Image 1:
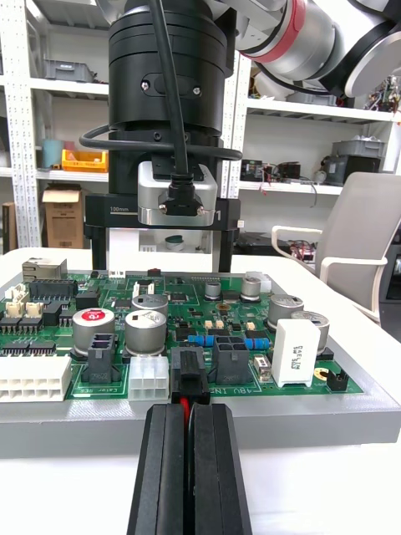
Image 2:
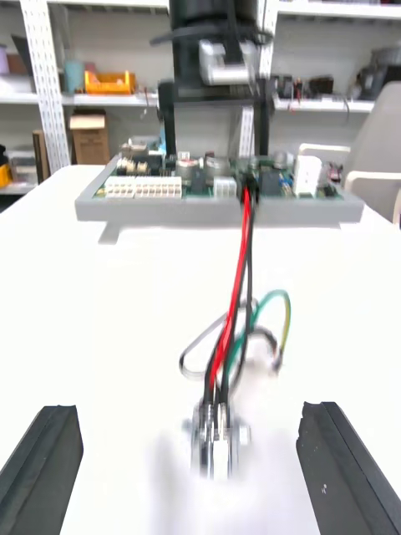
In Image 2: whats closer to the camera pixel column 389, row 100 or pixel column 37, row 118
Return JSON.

{"result": "pixel column 389, row 100"}

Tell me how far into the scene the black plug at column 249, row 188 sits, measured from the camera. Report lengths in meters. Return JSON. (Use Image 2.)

{"result_m": 0.23}

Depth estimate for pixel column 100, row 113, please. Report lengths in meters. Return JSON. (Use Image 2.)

{"result_m": 2.32}

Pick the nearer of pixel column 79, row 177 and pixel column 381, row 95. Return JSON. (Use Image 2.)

{"result": "pixel column 79, row 177"}

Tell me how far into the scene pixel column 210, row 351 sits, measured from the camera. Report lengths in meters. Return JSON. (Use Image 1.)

{"result_m": 0.15}

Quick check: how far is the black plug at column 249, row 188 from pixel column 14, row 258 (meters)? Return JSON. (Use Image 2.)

{"result_m": 0.37}

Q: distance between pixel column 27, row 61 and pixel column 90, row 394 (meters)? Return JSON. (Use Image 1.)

{"result_m": 2.46}

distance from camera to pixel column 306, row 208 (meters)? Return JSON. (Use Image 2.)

{"result_m": 0.22}

